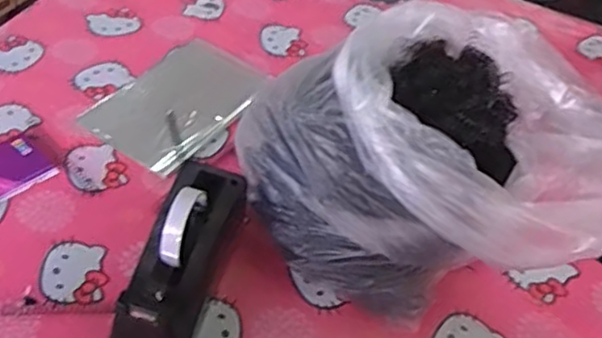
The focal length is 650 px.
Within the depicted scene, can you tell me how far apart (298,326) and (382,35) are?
327mm

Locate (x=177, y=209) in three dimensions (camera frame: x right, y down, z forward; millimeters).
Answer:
(-124, 40, 645)

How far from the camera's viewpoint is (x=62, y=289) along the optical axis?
27.44 inches

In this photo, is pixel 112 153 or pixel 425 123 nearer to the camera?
pixel 425 123

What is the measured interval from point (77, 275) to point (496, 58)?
1.797 feet

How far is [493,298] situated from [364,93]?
0.969 feet

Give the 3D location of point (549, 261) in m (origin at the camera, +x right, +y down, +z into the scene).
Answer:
(0.253, 0.095, 0.684)

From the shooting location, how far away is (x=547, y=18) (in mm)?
1224

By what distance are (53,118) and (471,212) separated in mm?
568

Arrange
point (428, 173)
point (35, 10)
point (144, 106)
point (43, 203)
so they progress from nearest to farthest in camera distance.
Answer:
1. point (428, 173)
2. point (43, 203)
3. point (144, 106)
4. point (35, 10)

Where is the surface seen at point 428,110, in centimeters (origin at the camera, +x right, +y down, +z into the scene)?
(13.3, -6.1, 69.0)

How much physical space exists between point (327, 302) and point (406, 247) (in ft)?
0.363

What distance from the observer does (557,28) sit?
1.192 meters

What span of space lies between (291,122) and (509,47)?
0.289 m

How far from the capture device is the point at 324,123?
0.677 m

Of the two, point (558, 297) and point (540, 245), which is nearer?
point (540, 245)

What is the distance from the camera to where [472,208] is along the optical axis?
0.649 metres

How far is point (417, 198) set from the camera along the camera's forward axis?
652 millimetres

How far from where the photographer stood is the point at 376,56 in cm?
68.2

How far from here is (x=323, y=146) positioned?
674 millimetres

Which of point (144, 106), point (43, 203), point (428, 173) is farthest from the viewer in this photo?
point (144, 106)

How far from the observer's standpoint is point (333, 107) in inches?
26.93

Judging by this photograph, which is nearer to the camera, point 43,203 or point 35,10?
point 43,203
